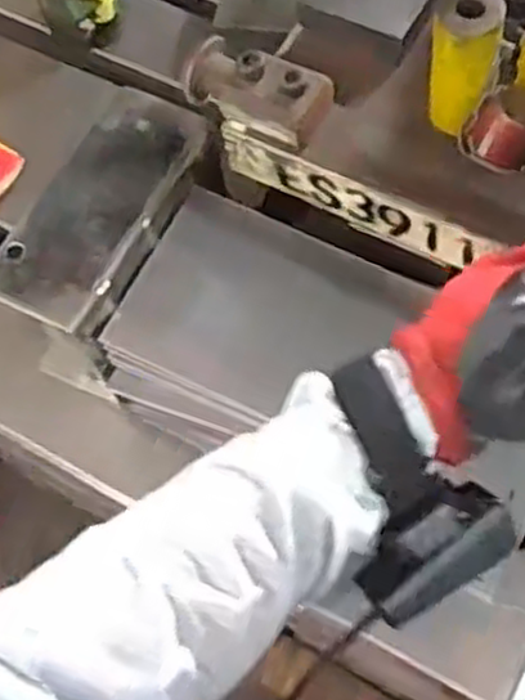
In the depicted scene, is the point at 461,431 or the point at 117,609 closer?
the point at 117,609

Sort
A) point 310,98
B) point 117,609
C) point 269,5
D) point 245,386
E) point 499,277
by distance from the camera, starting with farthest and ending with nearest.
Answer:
point 269,5 → point 245,386 → point 310,98 → point 499,277 → point 117,609

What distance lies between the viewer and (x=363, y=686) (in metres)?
1.231

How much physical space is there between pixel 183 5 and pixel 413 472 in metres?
0.588

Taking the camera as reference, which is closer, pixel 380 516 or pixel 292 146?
pixel 380 516

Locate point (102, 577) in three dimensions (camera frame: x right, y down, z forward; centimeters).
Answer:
(-5.9, 8.3, 36.9)

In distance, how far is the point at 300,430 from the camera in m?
0.388

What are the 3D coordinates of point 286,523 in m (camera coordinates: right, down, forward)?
(0.011, 0.066, 0.372)

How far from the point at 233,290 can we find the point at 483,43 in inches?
8.77

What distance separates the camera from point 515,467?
1.937ft

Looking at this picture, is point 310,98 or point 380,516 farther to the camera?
point 310,98

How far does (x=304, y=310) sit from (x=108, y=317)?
0.406 feet

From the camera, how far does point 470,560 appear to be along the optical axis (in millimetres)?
406

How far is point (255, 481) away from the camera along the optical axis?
383 mm

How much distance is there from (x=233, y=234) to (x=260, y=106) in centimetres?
8.7

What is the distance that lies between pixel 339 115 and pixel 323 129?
0.013 metres

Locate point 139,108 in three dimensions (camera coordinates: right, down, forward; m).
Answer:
(-0.081, -0.161, 0.594)

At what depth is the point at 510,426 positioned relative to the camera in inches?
16.57

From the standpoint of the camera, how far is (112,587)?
1.204 feet

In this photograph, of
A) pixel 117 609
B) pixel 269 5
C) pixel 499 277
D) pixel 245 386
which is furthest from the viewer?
pixel 269 5

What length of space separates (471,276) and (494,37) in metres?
0.166

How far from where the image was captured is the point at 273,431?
40.0 centimetres

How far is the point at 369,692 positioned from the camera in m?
1.229
